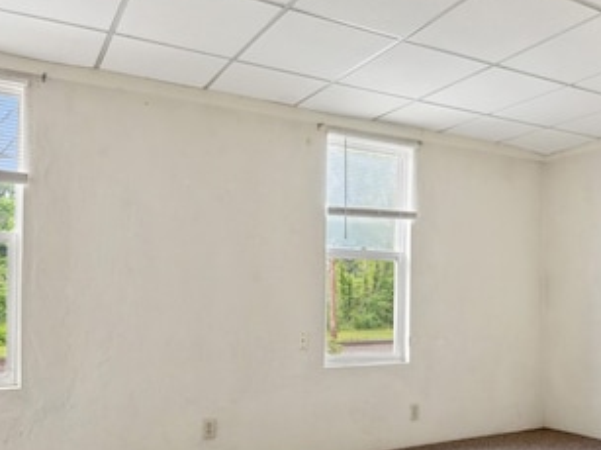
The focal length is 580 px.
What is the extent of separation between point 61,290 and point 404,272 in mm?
2459

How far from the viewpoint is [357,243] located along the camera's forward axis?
4.27m

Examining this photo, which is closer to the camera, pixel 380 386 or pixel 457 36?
pixel 457 36

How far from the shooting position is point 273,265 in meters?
3.86

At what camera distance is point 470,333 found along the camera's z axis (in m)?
4.64

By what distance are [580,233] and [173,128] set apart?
3394mm

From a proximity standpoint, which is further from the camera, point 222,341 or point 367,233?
point 367,233

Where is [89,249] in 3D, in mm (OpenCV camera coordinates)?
(-1223, 153, 3333)

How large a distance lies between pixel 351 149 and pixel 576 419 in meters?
2.92

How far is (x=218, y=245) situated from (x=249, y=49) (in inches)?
47.7

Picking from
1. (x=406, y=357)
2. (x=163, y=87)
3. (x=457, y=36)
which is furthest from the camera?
(x=406, y=357)

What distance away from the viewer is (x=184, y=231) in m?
3.61

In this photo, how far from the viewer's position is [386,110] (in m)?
4.10

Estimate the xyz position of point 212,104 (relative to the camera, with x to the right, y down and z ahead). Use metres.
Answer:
(-0.56, -0.75, 3.79)

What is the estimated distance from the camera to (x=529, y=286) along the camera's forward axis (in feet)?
16.5

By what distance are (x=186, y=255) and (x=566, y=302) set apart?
10.7ft

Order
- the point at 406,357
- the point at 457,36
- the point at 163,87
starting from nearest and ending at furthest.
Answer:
the point at 457,36 → the point at 163,87 → the point at 406,357

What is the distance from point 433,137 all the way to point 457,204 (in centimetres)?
56

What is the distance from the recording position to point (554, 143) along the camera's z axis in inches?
188

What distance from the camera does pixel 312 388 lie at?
389 cm

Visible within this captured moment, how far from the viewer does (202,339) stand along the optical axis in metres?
3.58

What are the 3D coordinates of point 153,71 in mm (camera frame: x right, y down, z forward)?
(-846, -867, 3447)

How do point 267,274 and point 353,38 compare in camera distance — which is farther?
point 267,274
